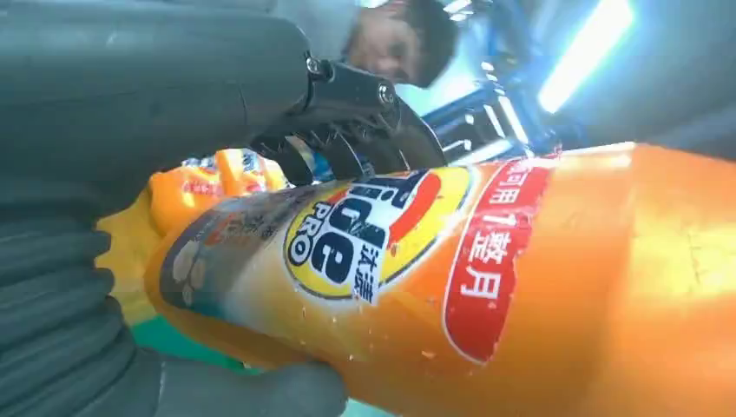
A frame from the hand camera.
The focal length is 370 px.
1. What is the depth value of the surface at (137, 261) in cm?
around 37.9 centimetres
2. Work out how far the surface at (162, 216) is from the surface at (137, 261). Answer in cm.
around 5.4 centimetres
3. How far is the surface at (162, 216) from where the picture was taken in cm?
around 40.5 centimetres
